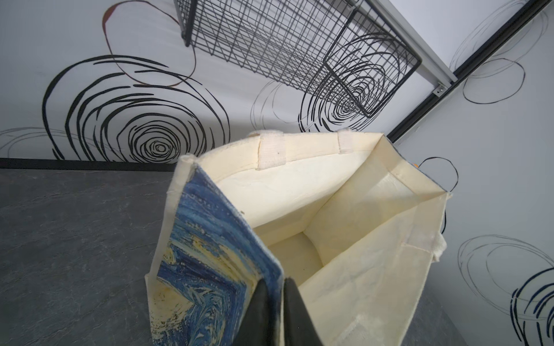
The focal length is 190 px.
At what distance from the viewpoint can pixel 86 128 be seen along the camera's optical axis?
0.34 metres

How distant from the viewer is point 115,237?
12.08 inches

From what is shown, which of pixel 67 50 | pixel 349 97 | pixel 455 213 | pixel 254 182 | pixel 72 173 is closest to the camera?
pixel 254 182

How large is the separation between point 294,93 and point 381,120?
15.06 inches

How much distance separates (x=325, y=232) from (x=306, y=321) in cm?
35.0

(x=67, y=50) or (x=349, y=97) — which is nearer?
(x=67, y=50)

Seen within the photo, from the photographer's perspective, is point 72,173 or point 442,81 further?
point 442,81

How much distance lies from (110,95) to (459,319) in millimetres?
1044

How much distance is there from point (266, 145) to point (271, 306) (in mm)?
131

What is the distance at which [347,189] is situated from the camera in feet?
1.12

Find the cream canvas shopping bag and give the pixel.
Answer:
(359, 270)

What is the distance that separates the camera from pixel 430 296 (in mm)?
594

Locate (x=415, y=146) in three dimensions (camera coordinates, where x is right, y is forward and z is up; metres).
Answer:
(0.514, 0.708, 0.100)

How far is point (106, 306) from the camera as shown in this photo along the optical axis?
0.846 feet

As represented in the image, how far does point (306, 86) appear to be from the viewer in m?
0.45

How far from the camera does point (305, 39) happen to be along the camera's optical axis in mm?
355

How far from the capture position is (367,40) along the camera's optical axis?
1.363 ft

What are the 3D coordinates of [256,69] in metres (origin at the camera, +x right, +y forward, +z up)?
(-0.037, 0.380, 0.195)
